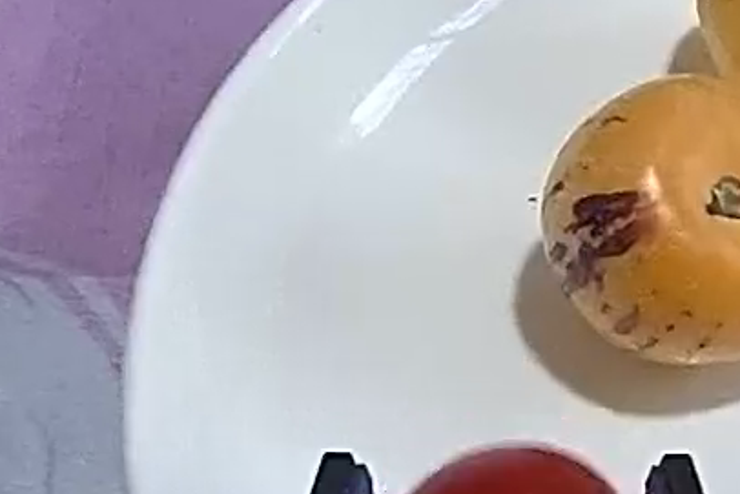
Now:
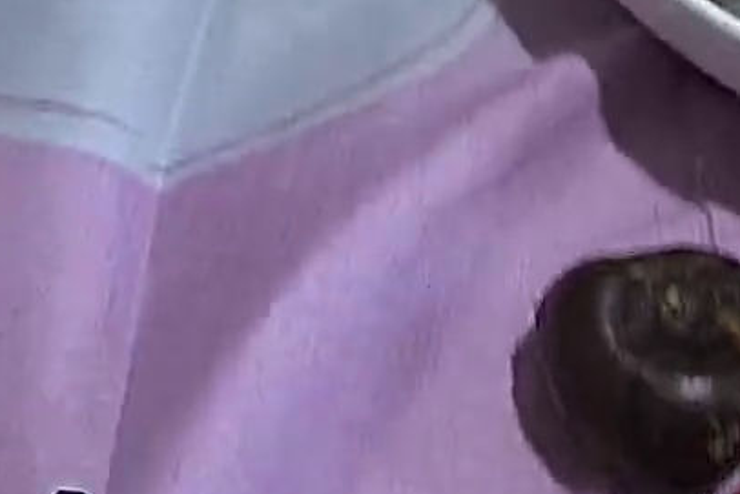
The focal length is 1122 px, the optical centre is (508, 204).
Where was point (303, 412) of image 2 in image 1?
out of view
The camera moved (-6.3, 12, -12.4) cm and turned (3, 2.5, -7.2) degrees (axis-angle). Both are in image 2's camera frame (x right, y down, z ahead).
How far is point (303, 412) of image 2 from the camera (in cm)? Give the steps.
Same point in image 1: out of view, so can't triangulate
Estimated depth ≈ 18.4 cm
